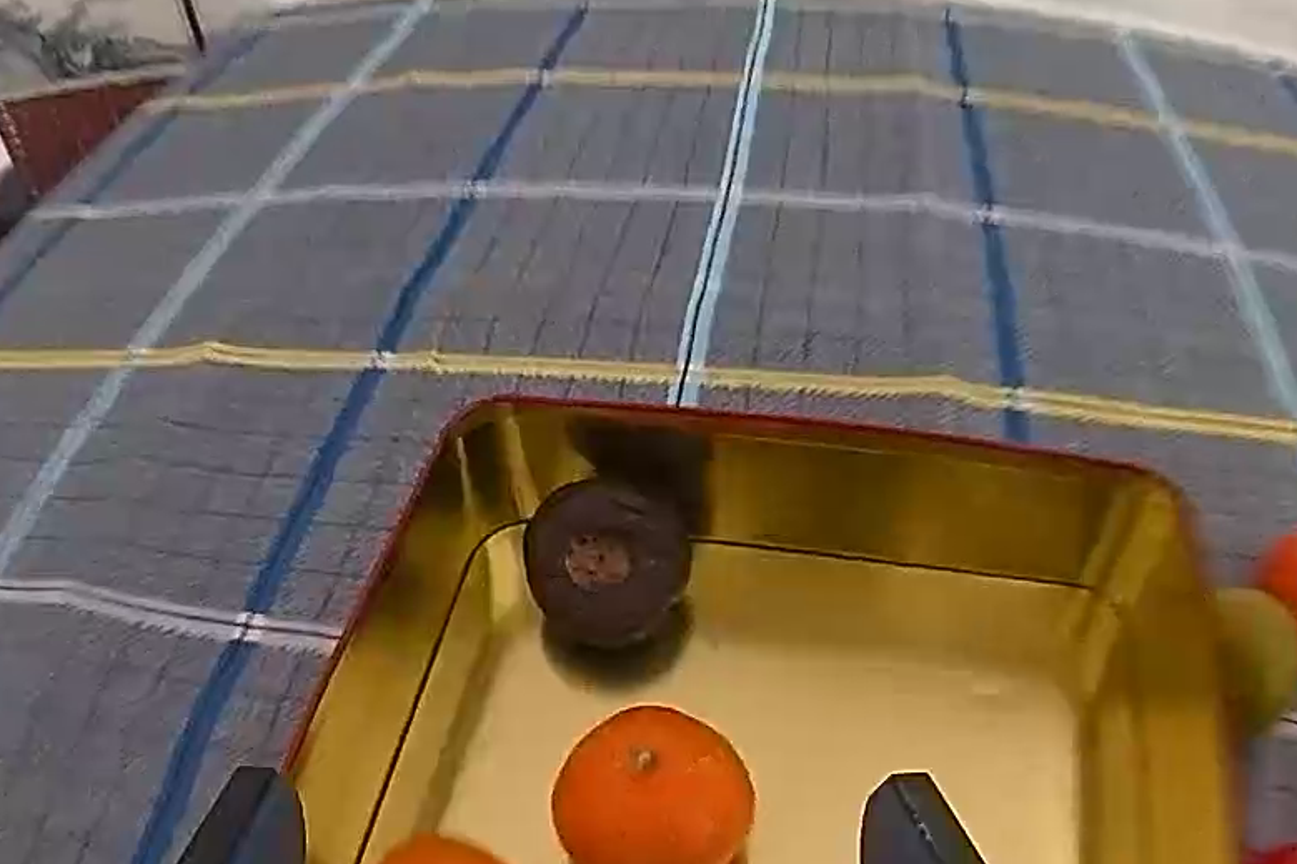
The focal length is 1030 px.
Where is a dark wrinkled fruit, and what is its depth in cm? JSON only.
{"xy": [605, 550], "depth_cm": 24.1}
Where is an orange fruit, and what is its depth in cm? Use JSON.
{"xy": [651, 789], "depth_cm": 19.3}
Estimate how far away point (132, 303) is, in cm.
38.4
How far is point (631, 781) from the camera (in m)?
0.194
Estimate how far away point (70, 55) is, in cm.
134.0
